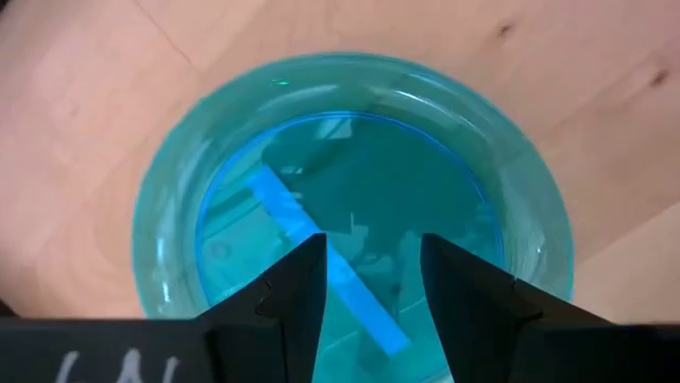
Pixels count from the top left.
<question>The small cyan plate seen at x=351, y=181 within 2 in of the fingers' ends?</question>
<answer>yes</answer>
